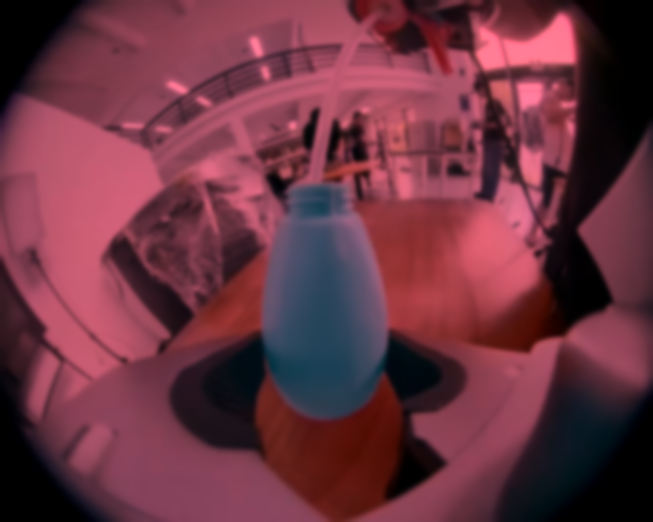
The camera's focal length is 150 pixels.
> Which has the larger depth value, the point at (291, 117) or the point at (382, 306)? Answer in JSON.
{"estimate": "point at (291, 117)"}
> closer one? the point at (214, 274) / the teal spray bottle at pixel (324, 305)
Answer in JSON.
{"estimate": "teal spray bottle at pixel (324, 305)"}
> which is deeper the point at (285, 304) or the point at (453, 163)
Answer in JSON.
{"estimate": "point at (453, 163)"}
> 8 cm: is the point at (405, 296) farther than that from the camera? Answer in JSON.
{"estimate": true}
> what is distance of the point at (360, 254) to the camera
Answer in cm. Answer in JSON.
{"estimate_cm": 6.2}
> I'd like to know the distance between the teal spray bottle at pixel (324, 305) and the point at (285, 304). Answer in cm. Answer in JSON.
{"estimate_cm": 1.7}
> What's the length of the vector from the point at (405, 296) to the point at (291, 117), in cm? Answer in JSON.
{"estimate_cm": 484.7}
